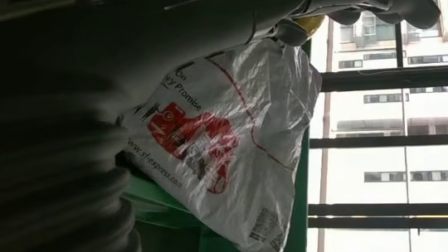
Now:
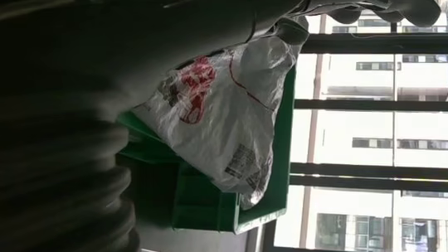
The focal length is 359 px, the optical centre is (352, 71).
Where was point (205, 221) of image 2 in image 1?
out of view
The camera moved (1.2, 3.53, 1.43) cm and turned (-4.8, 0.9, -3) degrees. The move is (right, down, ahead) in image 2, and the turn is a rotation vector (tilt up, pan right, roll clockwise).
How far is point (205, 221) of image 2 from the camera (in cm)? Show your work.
Match in image 1: out of view, so can't triangulate
Depth by eye ≈ 50.4 cm
